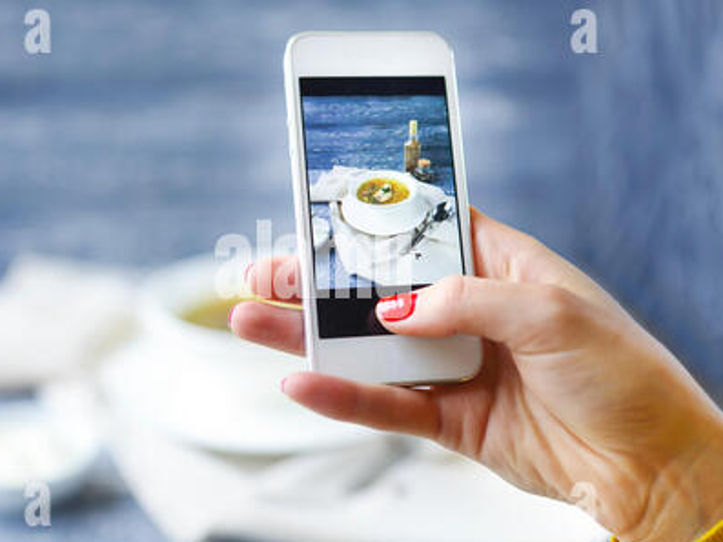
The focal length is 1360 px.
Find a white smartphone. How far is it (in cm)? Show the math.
Position in the image: (376, 199)
Opposite edges: (365, 31), (386, 381)
Span in the image = √((386 - 365)² + (381 - 31)²) = 351 px
Physical span ≈ 12.2 cm
Distance from the camera = focal length · physical span / span in the image = 1360 · 12.2 / 351 = 47.3 cm
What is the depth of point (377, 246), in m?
0.471
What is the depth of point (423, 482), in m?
0.575
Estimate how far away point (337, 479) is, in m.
0.586
